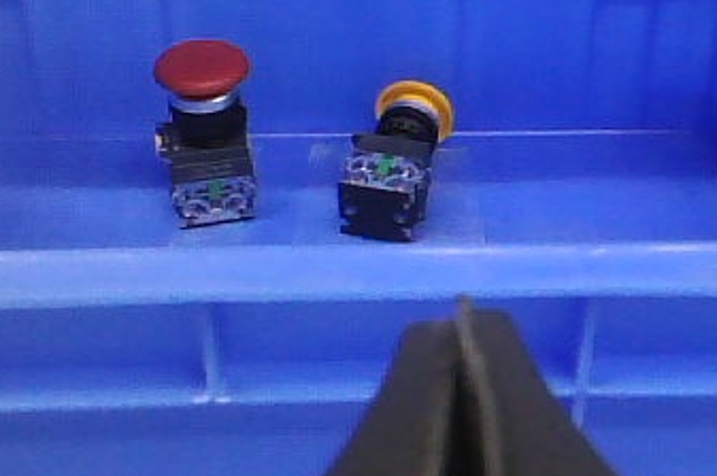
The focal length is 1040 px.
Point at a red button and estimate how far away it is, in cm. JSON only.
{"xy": [201, 69], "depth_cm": 41.0}
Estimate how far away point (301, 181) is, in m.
0.46
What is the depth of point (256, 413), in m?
0.19
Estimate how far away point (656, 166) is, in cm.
47.8
